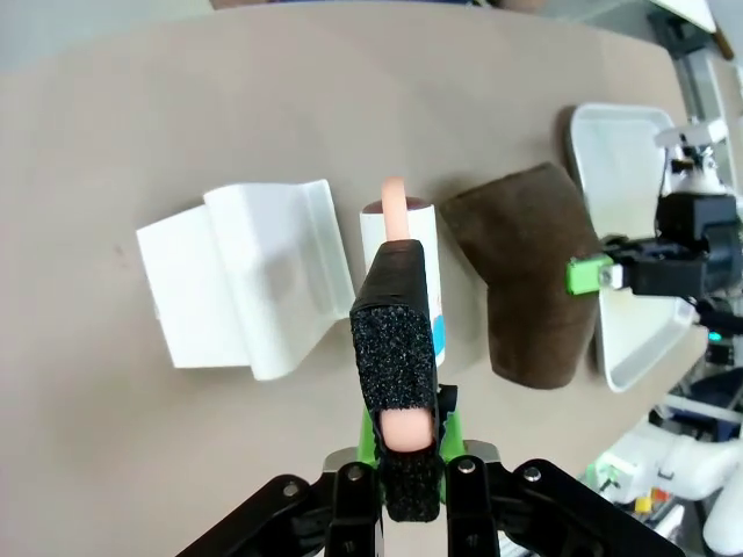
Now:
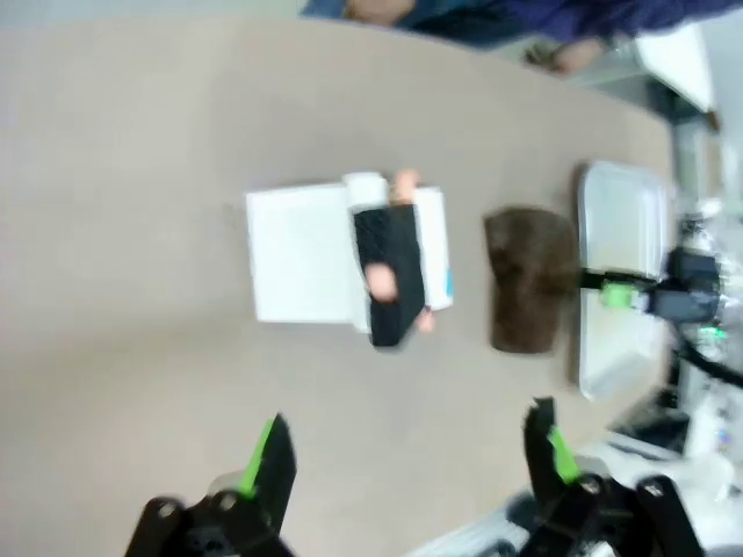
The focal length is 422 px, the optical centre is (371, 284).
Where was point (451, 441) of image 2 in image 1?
hidden
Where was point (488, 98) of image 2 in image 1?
[427, 51]
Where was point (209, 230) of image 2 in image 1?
[103, 279]
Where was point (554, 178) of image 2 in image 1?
[534, 131]
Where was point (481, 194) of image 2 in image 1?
[434, 168]
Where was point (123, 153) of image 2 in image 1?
[9, 218]
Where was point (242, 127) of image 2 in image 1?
[118, 158]
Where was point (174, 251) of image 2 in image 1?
[74, 307]
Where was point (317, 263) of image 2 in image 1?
[207, 300]
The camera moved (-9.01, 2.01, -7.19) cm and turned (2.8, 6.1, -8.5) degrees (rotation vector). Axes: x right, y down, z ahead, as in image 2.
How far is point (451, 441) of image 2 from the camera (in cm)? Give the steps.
Same point in image 1: hidden, so can't triangulate
Estimated depth ≈ 46.3 cm
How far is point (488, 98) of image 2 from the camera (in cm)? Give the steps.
Same point in image 1: (427, 51)
Lens distortion: too large to triangulate
Estimated depth ≈ 44.6 cm
